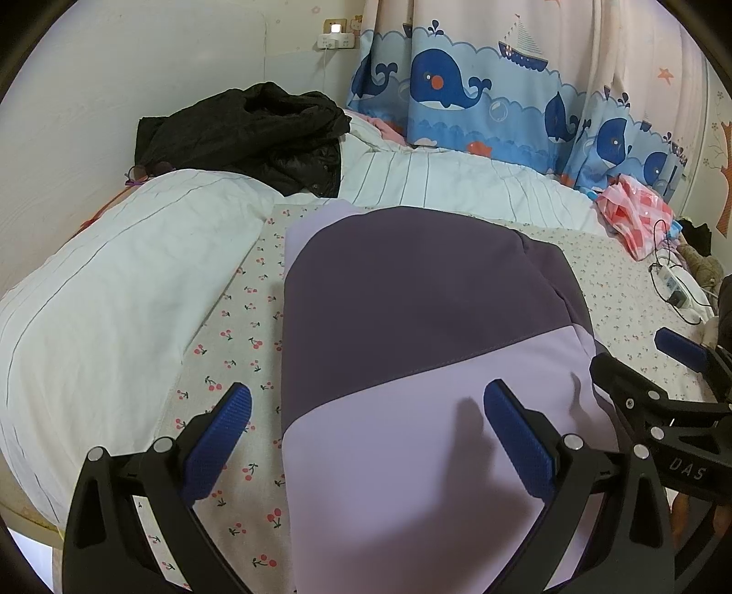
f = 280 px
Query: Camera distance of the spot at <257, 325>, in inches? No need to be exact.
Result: about 13 inches
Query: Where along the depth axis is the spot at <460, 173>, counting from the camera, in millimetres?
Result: about 758 millimetres
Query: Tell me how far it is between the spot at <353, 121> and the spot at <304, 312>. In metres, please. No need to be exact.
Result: about 0.83 metres
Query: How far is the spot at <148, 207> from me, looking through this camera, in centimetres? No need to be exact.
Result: about 33 centimetres
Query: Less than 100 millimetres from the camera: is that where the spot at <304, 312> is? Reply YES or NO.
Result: NO
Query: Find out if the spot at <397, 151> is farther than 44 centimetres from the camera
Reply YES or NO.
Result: YES
